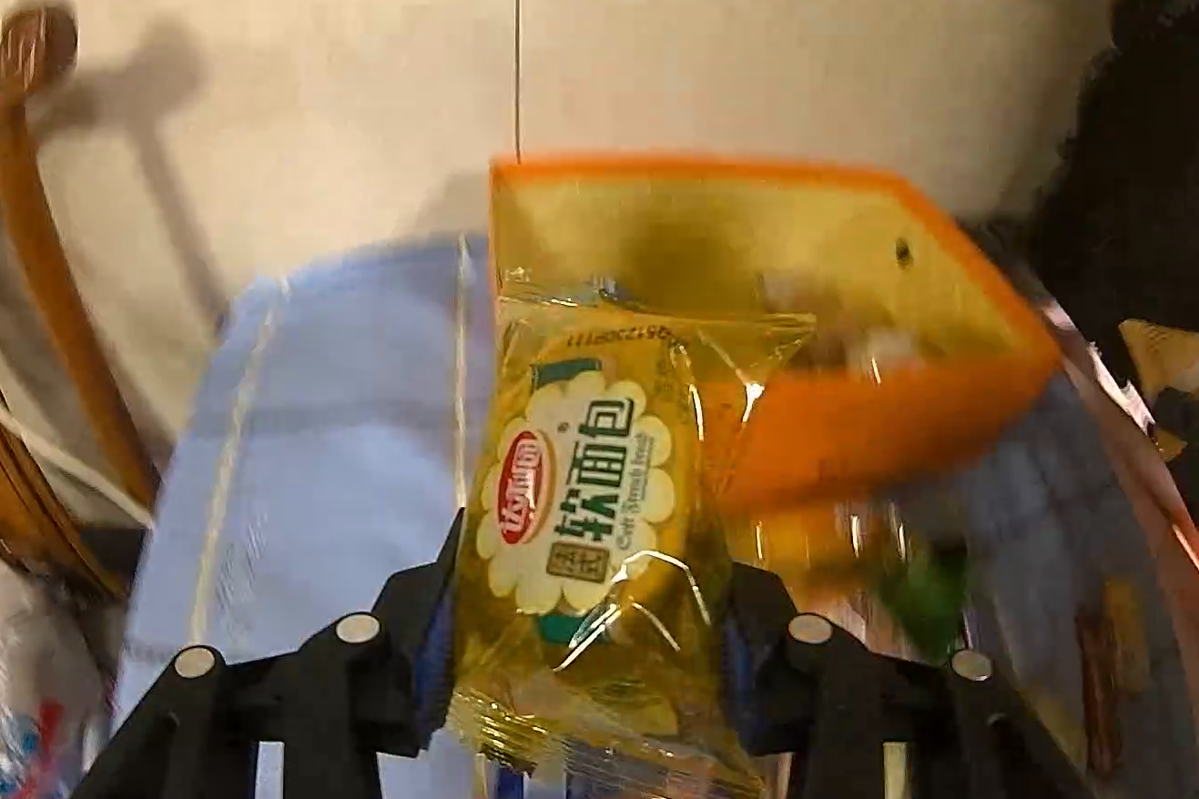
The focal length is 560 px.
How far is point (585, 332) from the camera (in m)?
0.11
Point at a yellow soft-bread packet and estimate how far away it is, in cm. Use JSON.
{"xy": [592, 551], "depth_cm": 8.2}
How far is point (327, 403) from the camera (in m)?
0.35
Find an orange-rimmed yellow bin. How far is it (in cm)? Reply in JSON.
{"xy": [688, 236], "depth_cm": 41.0}
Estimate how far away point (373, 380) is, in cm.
36.8
